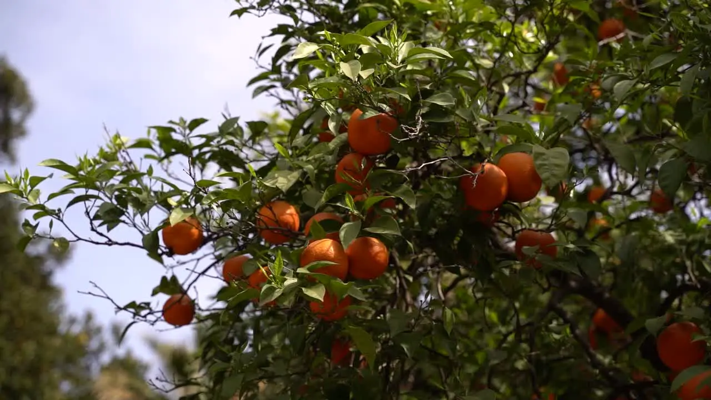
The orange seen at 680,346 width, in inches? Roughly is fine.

3 in or so.

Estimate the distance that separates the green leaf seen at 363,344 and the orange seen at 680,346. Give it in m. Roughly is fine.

Just about 0.54 m.

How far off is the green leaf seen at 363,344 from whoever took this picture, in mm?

Depth: 1456 mm.

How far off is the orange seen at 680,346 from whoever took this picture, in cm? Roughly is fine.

It's about 164 cm away.

